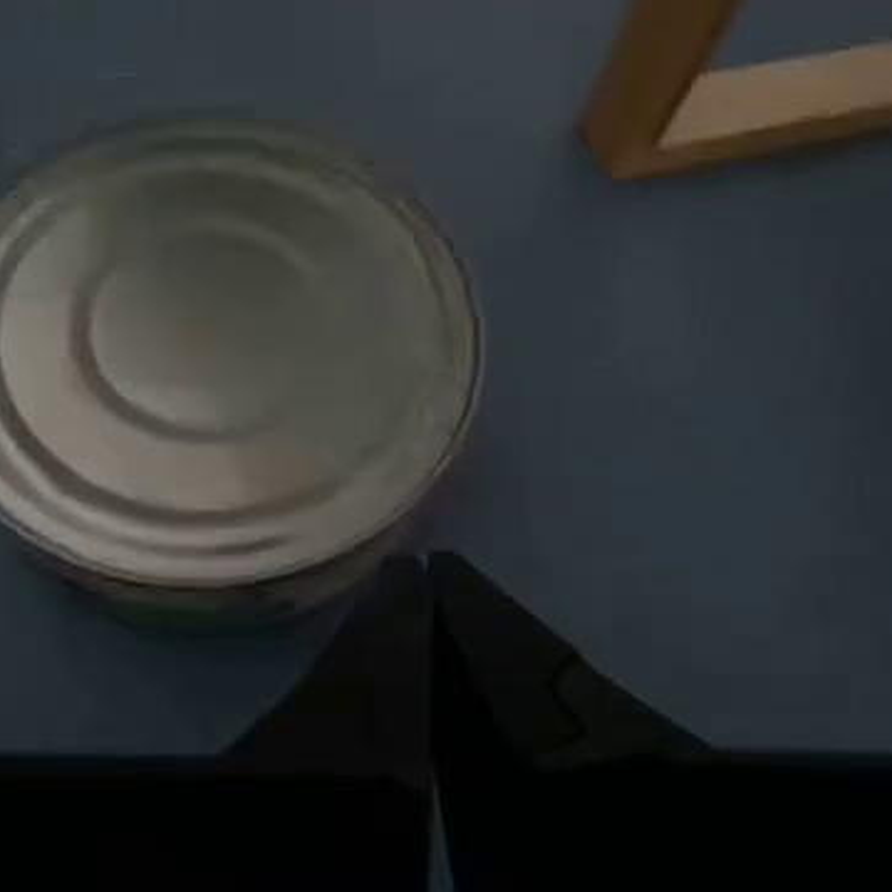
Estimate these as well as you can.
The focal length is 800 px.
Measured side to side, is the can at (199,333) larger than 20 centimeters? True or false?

False

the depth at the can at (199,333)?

I'd estimate 11.6 centimeters.

